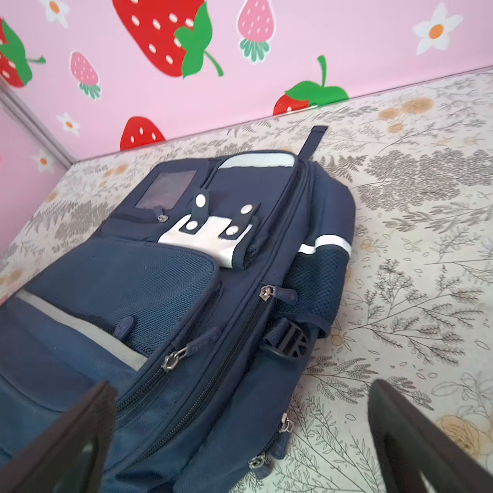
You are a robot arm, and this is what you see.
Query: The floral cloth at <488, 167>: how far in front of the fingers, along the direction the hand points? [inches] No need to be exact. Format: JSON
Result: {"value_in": 10}
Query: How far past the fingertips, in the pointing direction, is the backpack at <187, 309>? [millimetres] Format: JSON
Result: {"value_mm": 101}
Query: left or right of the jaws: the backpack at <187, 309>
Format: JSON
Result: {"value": "left"}
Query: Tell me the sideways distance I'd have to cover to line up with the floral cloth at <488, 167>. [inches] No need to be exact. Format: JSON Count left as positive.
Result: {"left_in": -12}
